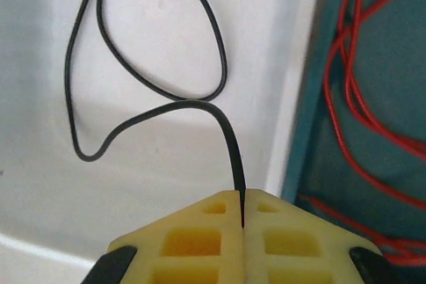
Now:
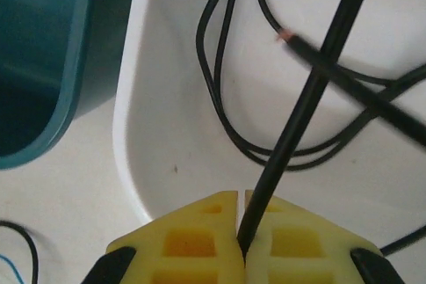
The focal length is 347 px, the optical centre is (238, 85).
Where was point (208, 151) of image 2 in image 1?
[67, 167]
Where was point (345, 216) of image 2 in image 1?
[180, 198]
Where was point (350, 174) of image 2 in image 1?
[173, 164]
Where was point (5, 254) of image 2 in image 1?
out of view
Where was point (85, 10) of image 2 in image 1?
out of view
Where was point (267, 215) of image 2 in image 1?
on the gripper
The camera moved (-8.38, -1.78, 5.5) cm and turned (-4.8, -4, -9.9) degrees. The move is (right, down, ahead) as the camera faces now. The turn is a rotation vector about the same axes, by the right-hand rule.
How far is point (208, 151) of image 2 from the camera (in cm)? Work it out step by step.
Match in image 1: (67, 167)
Lens distortion: small
Without the rotation = (67, 167) rotated by (4.8, 4, 9.9) degrees = (89, 108)
Shift in x = 89 - 208 = -119 px
Pixels from centre = 89 - 238 = -149 px
Depth = (focal length * move right - pixels from centre * move ahead) / shift = (347 * (-8.38) - (-149) * 5.5) / (-119) = (-2907.86 - (-819.5)) / (-119) = -2088.36 / (-119) = 17.5 cm
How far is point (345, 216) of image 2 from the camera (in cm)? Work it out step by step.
Match in image 1: (180, 198)
Lens distortion: small
Without the rotation = (180, 198) rotated by (4.8, 4, 9.9) degrees = (190, 157)
Shift in x = 190 - 345 = -155 px
Pixels from centre = 190 - 238 = -48 px
Depth = (focal length * move right - pixels from centre * move ahead) / shift = (347 * (-8.38) - (-48) * 5.5) / (-155) = (-2907.86 - (-264)) / (-155) = -2643.86 / (-155) = 17.1 cm
